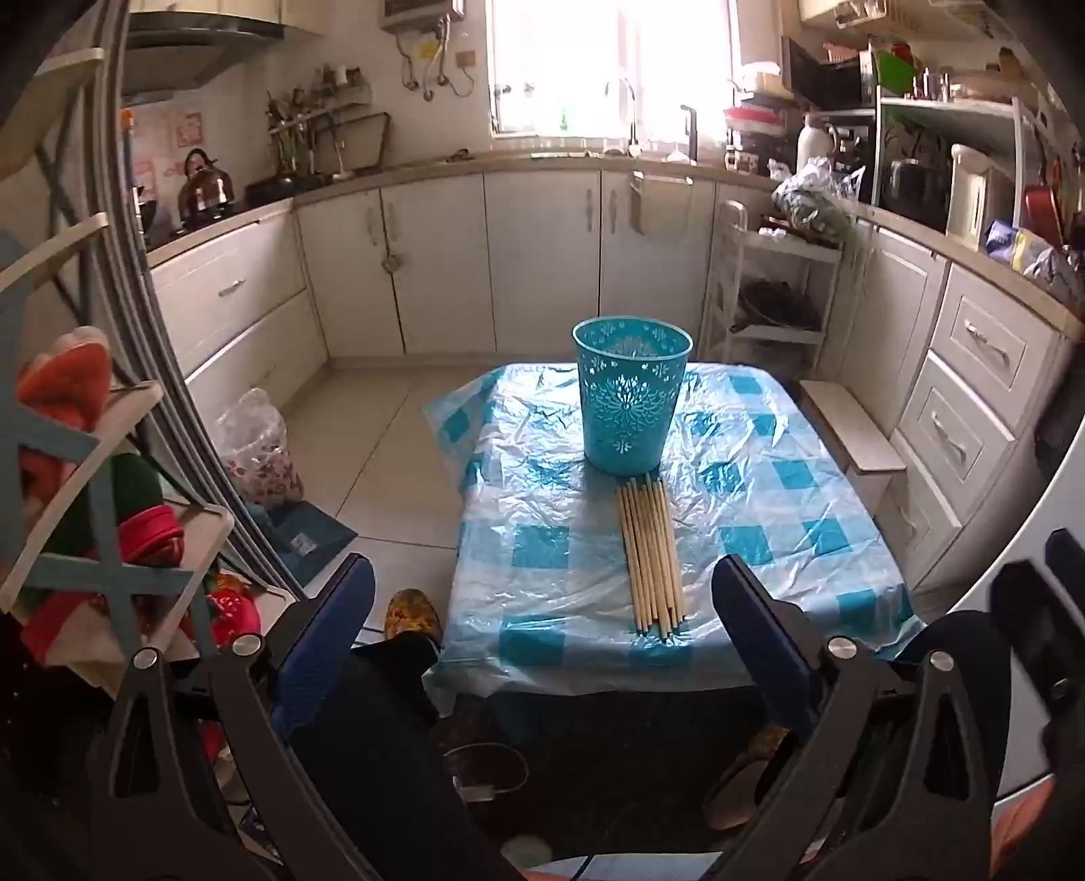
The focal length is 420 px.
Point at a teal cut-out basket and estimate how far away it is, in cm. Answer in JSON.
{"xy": [630, 362], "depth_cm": 42.0}
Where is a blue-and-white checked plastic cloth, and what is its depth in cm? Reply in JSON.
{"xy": [540, 613], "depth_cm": 37.0}
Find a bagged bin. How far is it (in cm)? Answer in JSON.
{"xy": [250, 432], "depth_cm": 91.3}
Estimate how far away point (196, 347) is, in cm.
91.2
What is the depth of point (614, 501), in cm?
49.6
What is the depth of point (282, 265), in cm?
125.4
